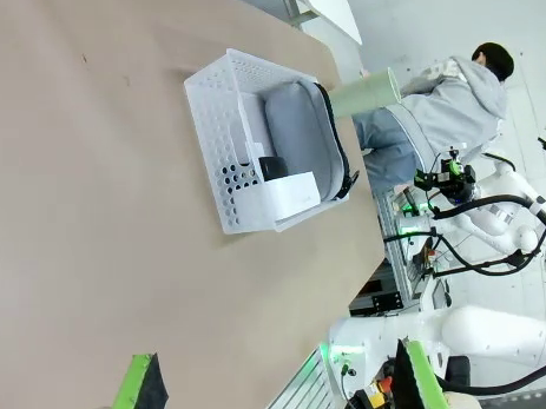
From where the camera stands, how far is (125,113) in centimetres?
39.6

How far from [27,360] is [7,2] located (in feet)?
0.96

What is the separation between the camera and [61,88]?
33.2 cm

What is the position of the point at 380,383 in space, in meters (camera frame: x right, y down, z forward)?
(0.295, 0.477, 1.058)

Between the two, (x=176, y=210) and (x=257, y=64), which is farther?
(x=257, y=64)

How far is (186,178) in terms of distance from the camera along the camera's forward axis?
461 mm

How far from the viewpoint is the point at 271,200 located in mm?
467

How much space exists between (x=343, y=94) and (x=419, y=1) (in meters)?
2.23

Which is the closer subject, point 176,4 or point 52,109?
point 52,109

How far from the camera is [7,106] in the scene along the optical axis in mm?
280

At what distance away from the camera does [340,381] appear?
3.258 feet

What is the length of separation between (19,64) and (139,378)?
29.8 cm

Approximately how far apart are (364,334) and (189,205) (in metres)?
0.68

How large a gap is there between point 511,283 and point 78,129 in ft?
10.15

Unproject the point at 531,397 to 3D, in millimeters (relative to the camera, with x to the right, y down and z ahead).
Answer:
(1938, 1382, 2528)

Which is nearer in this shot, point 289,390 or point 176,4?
point 176,4

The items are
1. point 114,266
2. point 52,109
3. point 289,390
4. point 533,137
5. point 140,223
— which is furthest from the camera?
point 533,137

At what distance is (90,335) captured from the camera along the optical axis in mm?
308

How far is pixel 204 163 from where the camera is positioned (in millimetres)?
495

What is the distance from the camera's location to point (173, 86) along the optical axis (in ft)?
1.56

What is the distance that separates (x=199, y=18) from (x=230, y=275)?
351mm

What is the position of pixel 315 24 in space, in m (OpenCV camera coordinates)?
(0.137, -0.563, 1.254)

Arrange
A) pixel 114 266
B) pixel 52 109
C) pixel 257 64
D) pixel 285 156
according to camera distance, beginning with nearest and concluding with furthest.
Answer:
pixel 52 109
pixel 114 266
pixel 257 64
pixel 285 156
